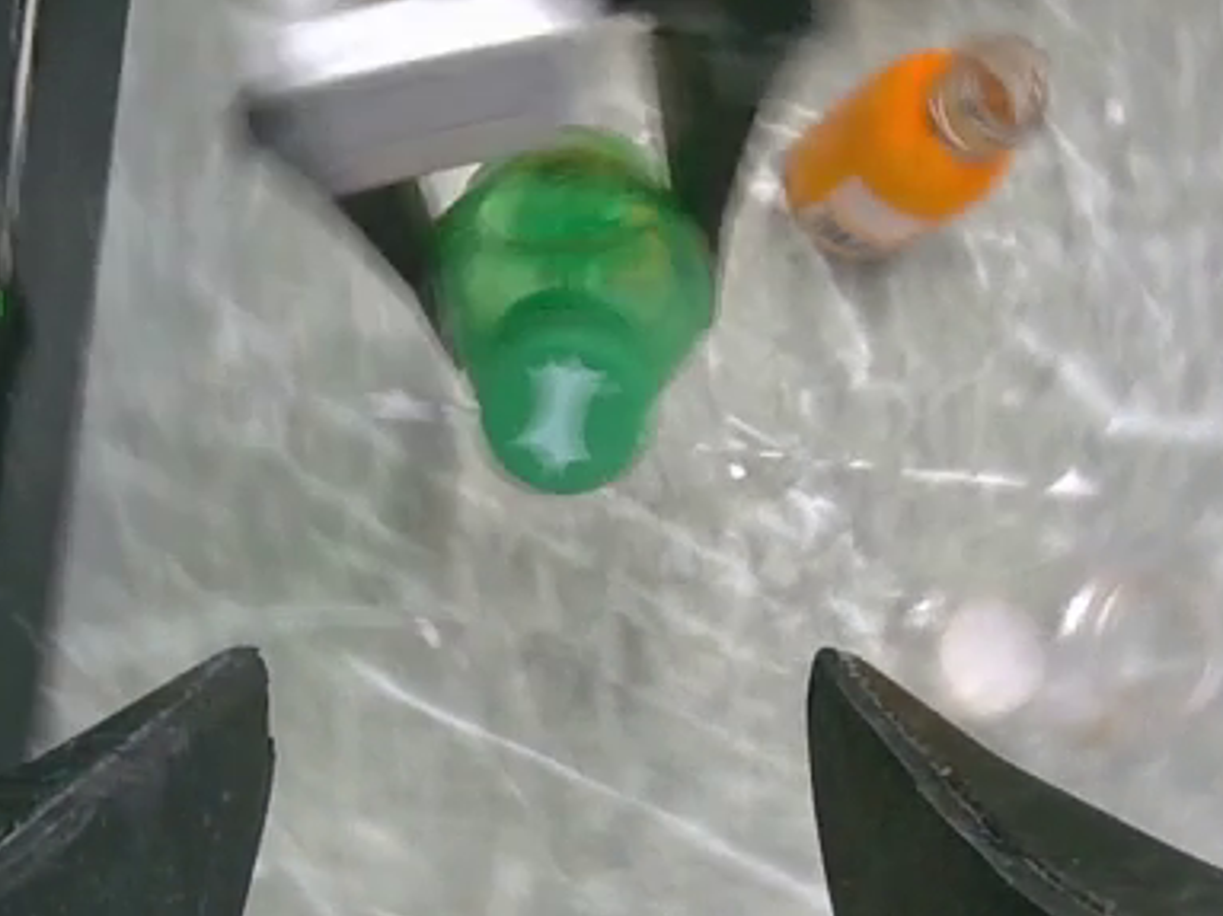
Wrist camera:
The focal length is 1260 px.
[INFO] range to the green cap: 207 mm
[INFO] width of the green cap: 32 mm
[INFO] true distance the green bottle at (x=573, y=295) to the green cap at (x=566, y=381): 23 mm
